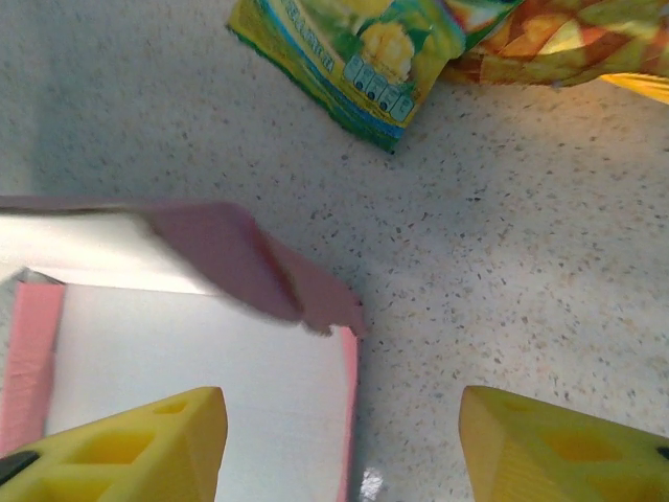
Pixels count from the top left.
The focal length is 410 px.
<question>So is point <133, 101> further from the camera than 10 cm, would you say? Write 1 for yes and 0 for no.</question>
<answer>1</answer>
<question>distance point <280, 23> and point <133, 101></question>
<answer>11.1 cm.</answer>
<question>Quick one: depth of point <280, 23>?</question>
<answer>22.3 cm.</answer>
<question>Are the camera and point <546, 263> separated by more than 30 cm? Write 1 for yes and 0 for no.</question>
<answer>0</answer>
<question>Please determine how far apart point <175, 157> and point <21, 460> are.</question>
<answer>21.7 cm.</answer>
